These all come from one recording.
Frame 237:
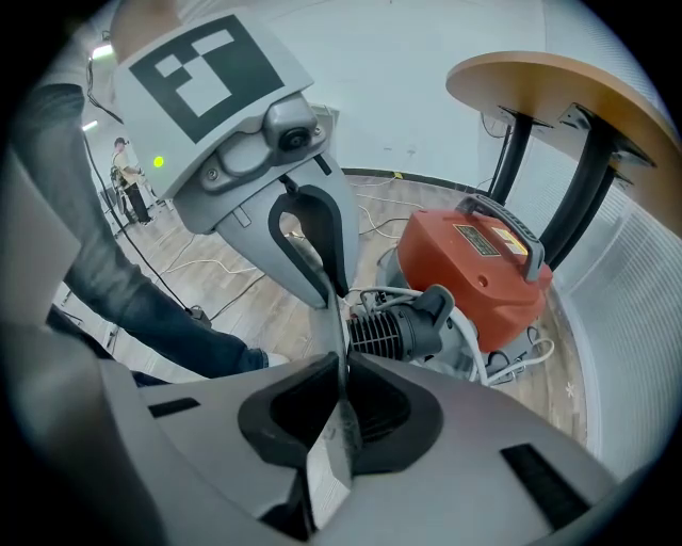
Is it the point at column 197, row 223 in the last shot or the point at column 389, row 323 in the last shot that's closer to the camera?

the point at column 197, row 223 in the last shot

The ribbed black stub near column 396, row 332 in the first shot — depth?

137 mm

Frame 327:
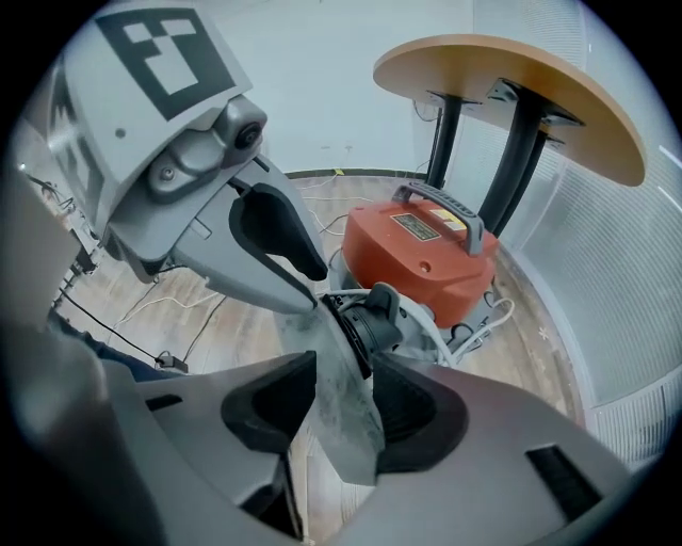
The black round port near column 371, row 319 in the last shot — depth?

149 mm

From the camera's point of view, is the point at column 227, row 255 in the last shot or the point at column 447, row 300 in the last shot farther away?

the point at column 447, row 300 in the last shot

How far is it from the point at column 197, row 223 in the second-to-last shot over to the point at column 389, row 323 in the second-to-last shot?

162 mm

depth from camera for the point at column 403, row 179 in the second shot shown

1641 mm

